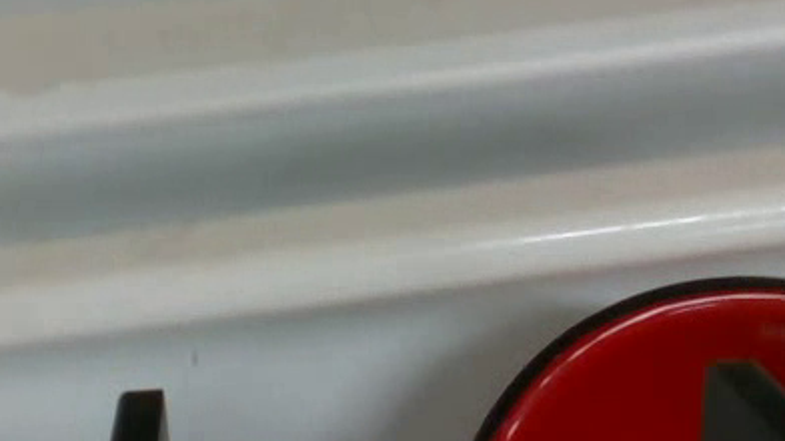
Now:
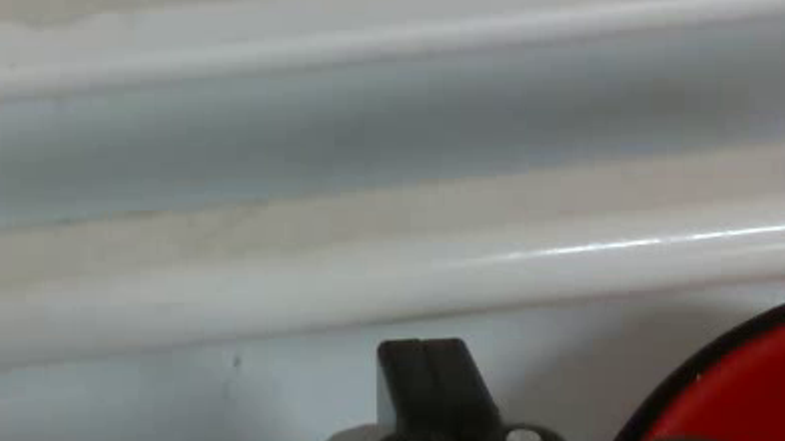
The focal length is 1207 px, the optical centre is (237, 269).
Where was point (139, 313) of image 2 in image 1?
[100, 305]
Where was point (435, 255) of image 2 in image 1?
[320, 258]
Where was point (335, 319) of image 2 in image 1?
[249, 308]
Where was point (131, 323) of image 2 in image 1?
[95, 313]
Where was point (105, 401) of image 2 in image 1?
[83, 394]
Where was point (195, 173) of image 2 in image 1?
[158, 201]
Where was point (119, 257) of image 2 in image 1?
[85, 264]
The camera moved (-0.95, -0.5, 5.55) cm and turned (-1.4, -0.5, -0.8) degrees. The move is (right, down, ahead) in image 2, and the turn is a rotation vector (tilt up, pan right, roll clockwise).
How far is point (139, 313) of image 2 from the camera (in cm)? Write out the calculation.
Match in image 1: (100, 305)
Lens distortion: small
With the camera's turn undone = (100, 305) rotated by (1.4, 0.5, 0.8) degrees = (110, 274)
Parallax in y = 274 - 313 = -39 px
Pixels from centre = 274 - 269 = 5 px
Depth = (focal length * move down - pixels from centre * move ahead) / parallax = (1207 * (-0.5) - 5 * 5.55) / (-39) = (-603.5 - 27.75) / (-39) = -631.25 / (-39) = 16.2 cm
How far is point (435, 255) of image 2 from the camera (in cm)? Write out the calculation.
Match in image 1: (320, 258)
Lens distortion: small
With the camera's turn undone = (320, 258) rotated by (1.4, 0.5, 0.8) degrees = (331, 230)
Parallax in x = 331 - 435 = -104 px
Pixels from centre = 331 - 237 = 94 px
Depth = (focal length * move right - pixels from centre * move ahead) / parallax = (1207 * (-0.95) - 94 * 5.55) / (-104) = (-1146.65 - 521.7) / (-104) = -1668.35 / (-104) = 16.0 cm
